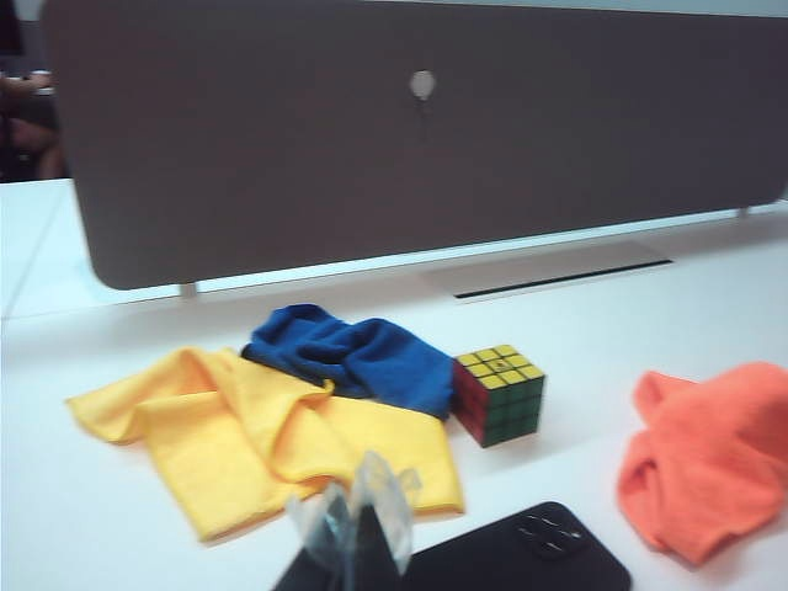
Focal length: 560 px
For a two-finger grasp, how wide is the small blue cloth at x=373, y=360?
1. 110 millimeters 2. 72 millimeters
2. 72 millimeters
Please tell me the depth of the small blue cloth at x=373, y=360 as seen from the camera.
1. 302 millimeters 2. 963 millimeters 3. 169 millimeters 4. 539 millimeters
4. 539 millimeters
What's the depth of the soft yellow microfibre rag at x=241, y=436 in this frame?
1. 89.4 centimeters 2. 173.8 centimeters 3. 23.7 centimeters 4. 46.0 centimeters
4. 46.0 centimeters
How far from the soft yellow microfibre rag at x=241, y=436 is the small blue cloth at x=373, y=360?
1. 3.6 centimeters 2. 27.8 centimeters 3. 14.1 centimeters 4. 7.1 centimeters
3. 14.1 centimeters
